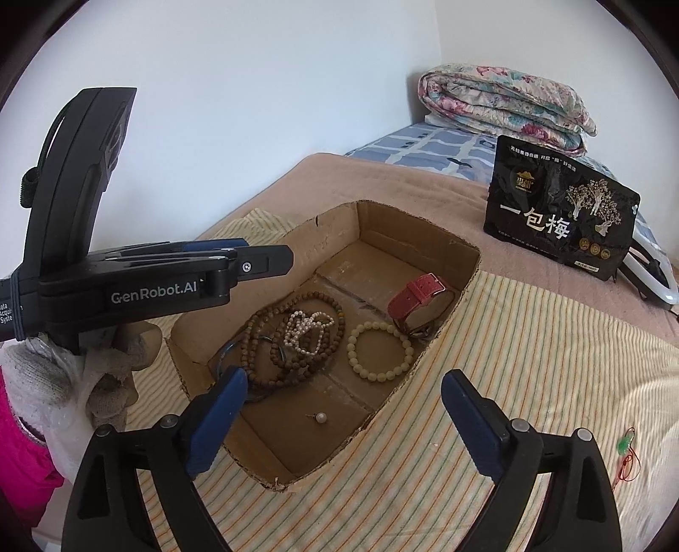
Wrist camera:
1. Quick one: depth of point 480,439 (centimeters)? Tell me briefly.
Seen from the camera, point 480,439 lies at a depth of 7.1 centimeters.
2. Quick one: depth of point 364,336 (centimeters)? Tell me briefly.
Seen from the camera, point 364,336 lies at a depth of 24.1 centimeters.
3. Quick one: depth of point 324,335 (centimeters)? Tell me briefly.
Seen from the camera, point 324,335 lies at a depth of 24.5 centimeters.
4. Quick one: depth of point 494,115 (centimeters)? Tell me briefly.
Seen from the camera, point 494,115 lies at a depth of 69.6 centimeters.
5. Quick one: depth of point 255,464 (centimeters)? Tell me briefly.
Seen from the camera, point 255,464 lies at a depth of 13.7 centimeters.
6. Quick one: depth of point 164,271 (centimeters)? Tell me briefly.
Seen from the camera, point 164,271 lies at a depth of 7.7 centimeters.
